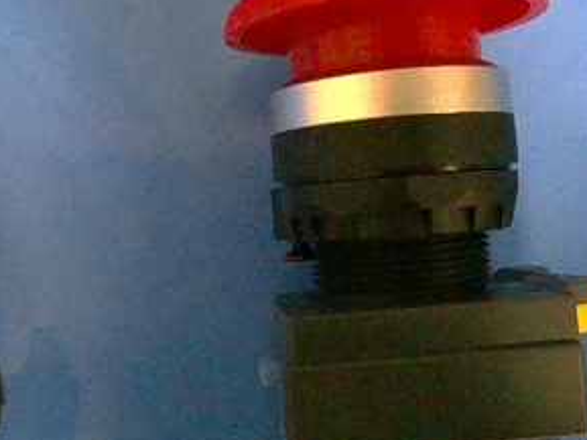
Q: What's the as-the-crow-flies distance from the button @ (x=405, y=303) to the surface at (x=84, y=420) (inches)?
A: 2
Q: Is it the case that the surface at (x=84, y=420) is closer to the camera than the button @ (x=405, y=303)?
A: No
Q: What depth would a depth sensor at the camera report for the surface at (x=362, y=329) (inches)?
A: 3
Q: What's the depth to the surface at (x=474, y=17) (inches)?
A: 4
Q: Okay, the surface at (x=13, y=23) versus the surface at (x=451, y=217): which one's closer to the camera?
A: surface at (x=451, y=217)
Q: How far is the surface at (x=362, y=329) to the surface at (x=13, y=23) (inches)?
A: 3
